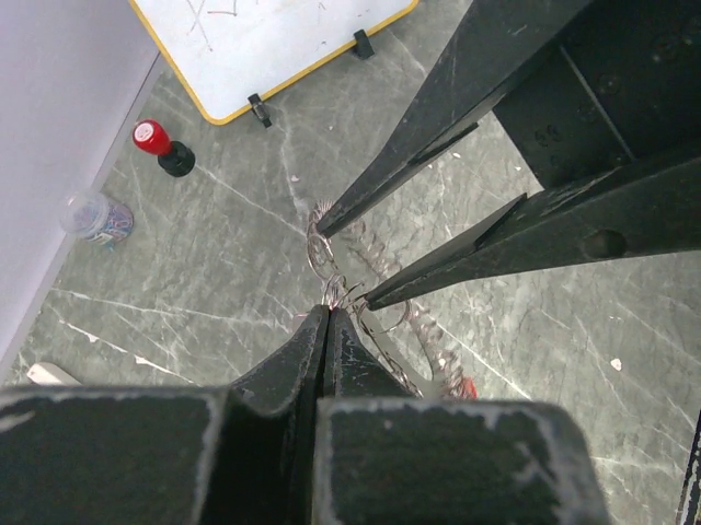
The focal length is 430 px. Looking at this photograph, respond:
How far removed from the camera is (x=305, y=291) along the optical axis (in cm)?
47.1

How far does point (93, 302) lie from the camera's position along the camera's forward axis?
51.9cm

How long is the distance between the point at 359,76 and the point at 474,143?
6.63 inches

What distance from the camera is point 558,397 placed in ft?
1.31

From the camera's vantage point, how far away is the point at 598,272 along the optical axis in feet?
1.37

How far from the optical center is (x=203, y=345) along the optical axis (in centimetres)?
47.8

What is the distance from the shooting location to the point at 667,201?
3.47 inches

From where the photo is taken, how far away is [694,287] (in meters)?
0.40

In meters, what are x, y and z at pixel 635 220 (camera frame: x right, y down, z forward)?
(0.064, -0.010, 0.095)

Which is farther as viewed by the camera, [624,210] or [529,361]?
[529,361]

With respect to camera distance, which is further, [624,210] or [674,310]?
[674,310]

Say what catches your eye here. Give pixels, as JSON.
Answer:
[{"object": "small clear jar", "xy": [100, 214]}]

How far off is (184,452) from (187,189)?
546mm

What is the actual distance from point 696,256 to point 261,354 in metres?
0.44

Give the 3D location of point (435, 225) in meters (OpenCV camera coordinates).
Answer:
(0.093, -0.043, 0.463)

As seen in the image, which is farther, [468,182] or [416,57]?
[416,57]

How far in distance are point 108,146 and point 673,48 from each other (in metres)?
0.65

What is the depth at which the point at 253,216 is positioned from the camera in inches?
19.95
